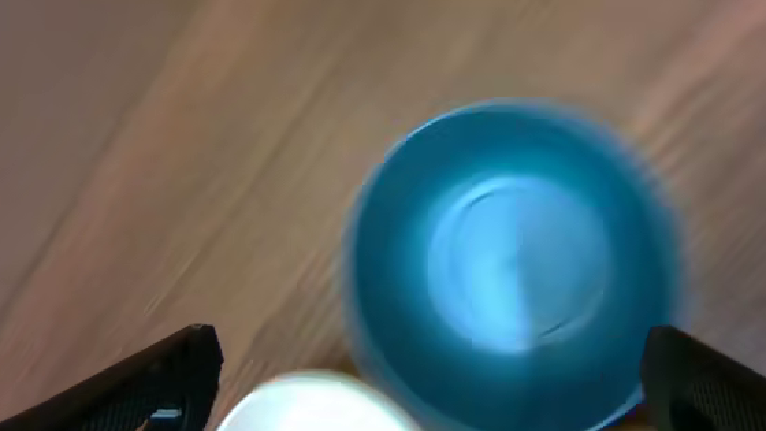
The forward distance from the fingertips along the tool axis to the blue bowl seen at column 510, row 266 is 0.156 m.
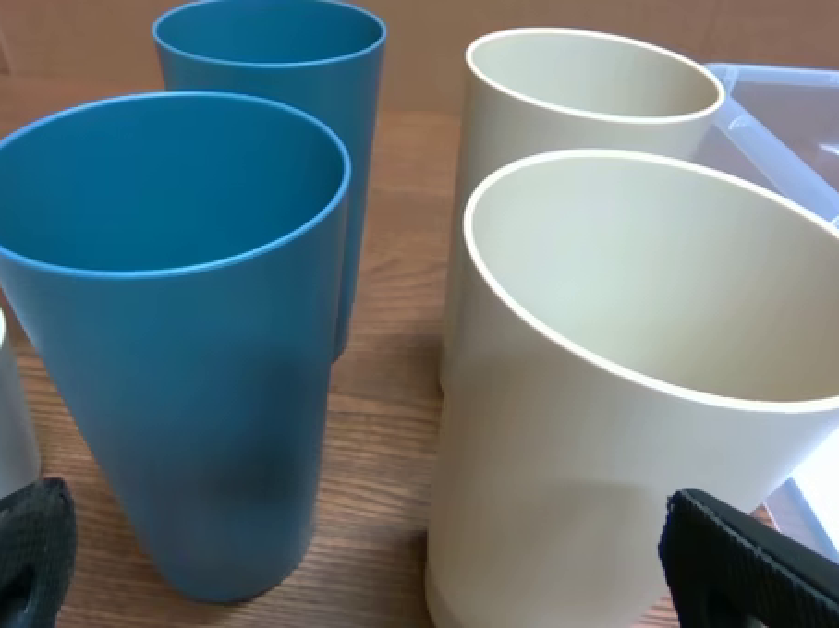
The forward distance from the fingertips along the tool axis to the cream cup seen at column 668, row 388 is 0.011 m.
